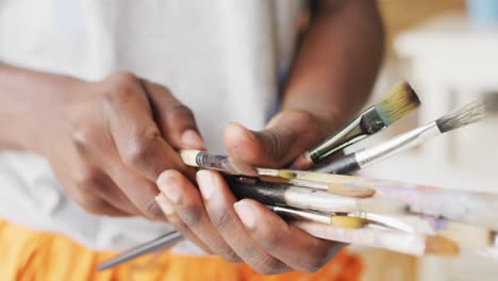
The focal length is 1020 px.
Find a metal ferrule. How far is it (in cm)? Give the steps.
Position in the image: (396, 145)
Edges: (357, 161), (437, 128)
Apparent span = √((437 - 357)² + (161 - 128)²) = 87 px
True span ≈ 4.9 cm
Distance from the camera = focal length · true span / apparent span = 1020 · 4.9 / 87 = 57.4 cm
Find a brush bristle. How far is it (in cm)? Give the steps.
Position in the image: (462, 117)
Edges: (437, 127), (484, 106)
Apparent span = √((484 - 437)² + (127 - 106)²) = 51 px
True span ≈ 2.7 cm
Distance from the camera = focal length · true span / apparent span = 1020 · 2.7 / 51 = 54.0 cm
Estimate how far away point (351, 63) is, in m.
0.802
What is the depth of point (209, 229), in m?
0.621
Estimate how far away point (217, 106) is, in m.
0.789
